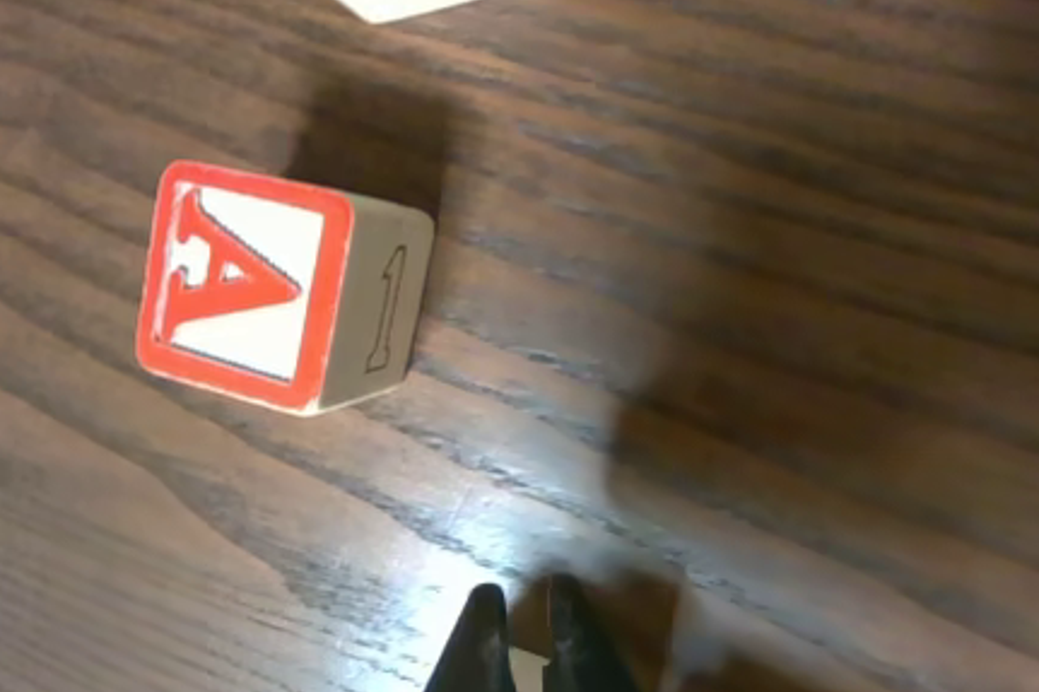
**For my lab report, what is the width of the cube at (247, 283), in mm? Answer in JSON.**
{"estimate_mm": 40}

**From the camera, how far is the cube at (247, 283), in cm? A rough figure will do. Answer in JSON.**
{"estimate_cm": 10}

